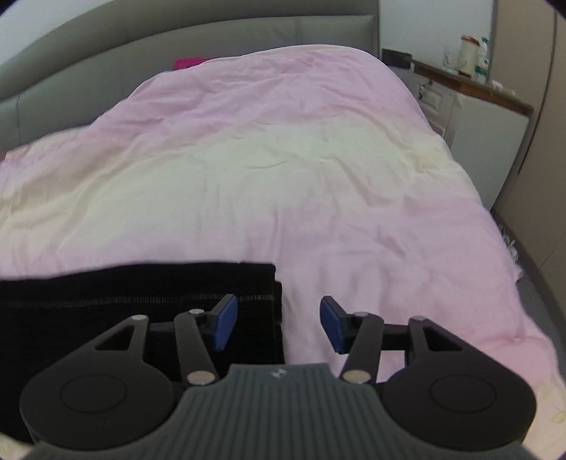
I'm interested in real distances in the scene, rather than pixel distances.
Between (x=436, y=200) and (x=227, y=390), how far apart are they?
0.34 metres

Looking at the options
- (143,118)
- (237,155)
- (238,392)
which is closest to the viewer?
(238,392)

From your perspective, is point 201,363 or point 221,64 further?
point 221,64

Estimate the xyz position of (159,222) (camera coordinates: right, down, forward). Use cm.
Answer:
(-14.8, -2.0, 29.9)

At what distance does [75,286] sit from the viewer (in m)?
0.23

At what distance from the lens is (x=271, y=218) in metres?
0.29

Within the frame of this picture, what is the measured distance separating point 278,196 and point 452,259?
0.684ft

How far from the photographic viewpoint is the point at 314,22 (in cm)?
71.2

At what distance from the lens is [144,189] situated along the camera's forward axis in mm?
351

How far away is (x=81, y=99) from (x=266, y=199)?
98.4 cm

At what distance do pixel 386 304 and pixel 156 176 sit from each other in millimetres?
360

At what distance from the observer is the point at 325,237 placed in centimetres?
28.6

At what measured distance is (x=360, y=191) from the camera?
0.33 meters

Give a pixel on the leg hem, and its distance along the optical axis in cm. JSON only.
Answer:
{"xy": [261, 301], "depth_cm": 21.3}

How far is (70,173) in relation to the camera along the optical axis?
372 millimetres

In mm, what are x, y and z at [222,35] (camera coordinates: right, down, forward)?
(-203, -698, 696)

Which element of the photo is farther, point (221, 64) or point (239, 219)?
point (221, 64)

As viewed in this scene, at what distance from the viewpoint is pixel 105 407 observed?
0.130ft
